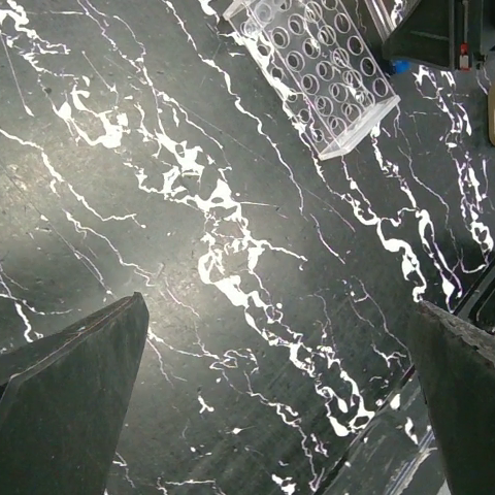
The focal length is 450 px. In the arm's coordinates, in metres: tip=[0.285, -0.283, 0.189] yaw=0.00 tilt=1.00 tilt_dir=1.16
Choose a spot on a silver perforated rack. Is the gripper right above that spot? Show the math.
Silver perforated rack: pixel (300, 36)
Spot straight below the gripper: (140, 279)
Error right in the image ≈ 0.123 m
Error up in the image ≈ 0.191 m
Image right, in the arm's axes = (cos(yaw), sin(yaw)) = (cos(0.00), sin(0.00)) = (1.000, 0.000)
Image up, in the arm's axes = (-sin(yaw), cos(yaw)) = (0.000, 1.000)
Move = error right * image right + error up * image up = 0.123 * (1.000, 0.000) + 0.191 * (0.000, 1.000) = (0.123, 0.191) m
Target = tip + move = (0.285, -0.283) + (0.123, 0.191) = (0.408, -0.092) m
Length of the move = sqrt(0.123^2 + 0.191^2) = 0.227 m
Lined up (within 0.02 m)? 0.227 >= 0.02, so no
